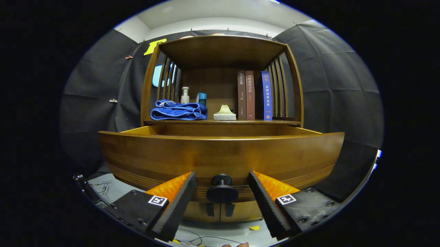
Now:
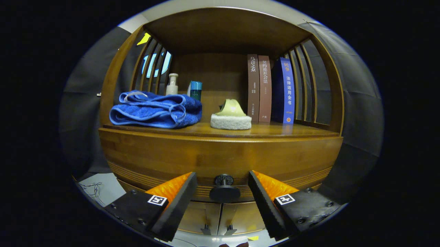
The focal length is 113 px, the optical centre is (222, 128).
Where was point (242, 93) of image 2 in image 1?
[235, 99]
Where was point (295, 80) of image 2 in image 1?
[273, 86]
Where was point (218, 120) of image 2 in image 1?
[217, 116]
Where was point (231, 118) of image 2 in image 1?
[224, 114]
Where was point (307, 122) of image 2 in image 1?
[282, 117]
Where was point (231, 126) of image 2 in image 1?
[224, 118]
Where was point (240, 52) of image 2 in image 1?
[232, 66]
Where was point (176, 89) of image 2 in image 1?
[188, 98]
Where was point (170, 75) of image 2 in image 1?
[183, 88]
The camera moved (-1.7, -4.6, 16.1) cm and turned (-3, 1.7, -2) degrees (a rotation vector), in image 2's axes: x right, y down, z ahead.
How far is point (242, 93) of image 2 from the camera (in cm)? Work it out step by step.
Match in image 1: (235, 99)
Lens distortion: too large to triangulate
Estimated depth ≈ 46.2 cm
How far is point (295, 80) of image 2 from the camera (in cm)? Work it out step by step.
Match in image 1: (273, 86)
Lens distortion: too large to triangulate
Estimated depth ≈ 31.6 cm
